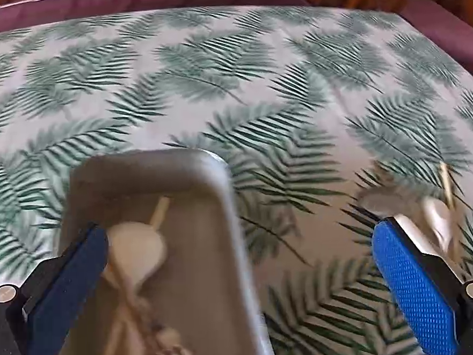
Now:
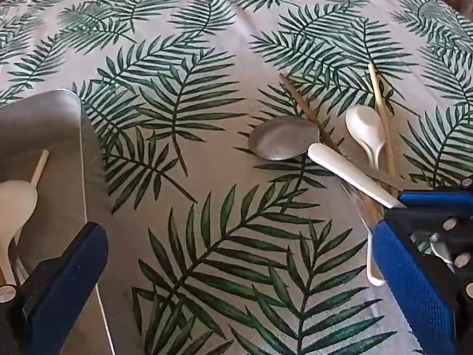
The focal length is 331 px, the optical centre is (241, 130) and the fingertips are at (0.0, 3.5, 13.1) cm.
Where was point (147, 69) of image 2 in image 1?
[257, 133]
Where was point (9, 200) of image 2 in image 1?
[134, 241]
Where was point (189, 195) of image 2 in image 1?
[302, 259]
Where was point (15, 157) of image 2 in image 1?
[127, 196]
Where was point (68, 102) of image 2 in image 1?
[206, 162]
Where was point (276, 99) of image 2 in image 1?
[369, 183]
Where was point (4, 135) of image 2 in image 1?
[129, 178]
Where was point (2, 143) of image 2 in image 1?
[124, 184]
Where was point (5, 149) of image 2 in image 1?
[124, 188]
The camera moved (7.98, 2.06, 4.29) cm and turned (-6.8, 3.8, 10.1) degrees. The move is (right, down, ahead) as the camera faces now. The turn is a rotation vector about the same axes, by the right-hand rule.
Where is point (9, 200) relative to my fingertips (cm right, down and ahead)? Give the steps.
In image 1: (134, 241)
Lens distortion: too large to triangulate
Estimated depth ~ 17.6 cm
Right of the camera ~ -15.3 cm
Down from the camera ~ 4.6 cm
Offset = (right, down, depth) - fingertips = (-15.3, 4.6, 17.6) - (0.0, 3.5, 13.1) = (-15.3, 1.1, 4.5) cm
Is that point where the fingertips would close? no
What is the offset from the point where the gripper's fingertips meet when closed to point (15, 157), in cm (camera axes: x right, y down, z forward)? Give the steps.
In image 1: (127, 196)
Lens distortion: too large to triangulate
Estimated depth ~ 22.0 cm
Right of the camera ~ -18.1 cm
Down from the camera ~ 2.1 cm
Offset = (right, down, depth) - fingertips = (-18.1, 2.1, 22.0) - (0.0, 3.5, 13.1) = (-18.1, -1.4, 8.9) cm
Is that point where the fingertips would close? no
